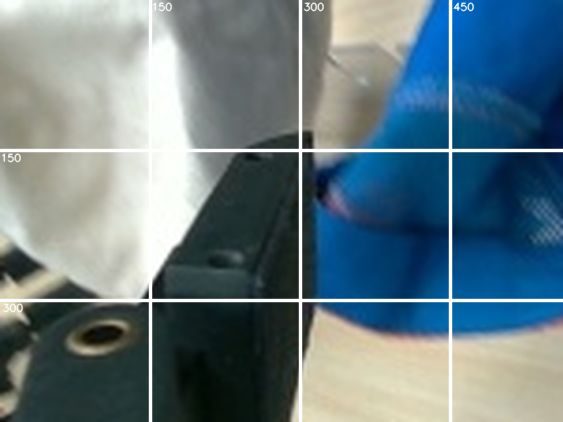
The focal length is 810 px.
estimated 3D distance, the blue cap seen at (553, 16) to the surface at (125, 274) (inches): 6.8
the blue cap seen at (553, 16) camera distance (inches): 7.7
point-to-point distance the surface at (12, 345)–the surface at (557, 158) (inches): 13.1
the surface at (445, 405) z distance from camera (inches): 14.5
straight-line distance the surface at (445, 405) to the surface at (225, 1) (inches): 8.1
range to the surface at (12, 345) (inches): 18.0
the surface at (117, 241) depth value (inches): 11.5
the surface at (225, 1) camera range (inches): 10.9
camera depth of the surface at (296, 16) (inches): 11.9
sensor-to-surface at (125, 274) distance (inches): 11.6
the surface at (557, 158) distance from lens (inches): 8.5
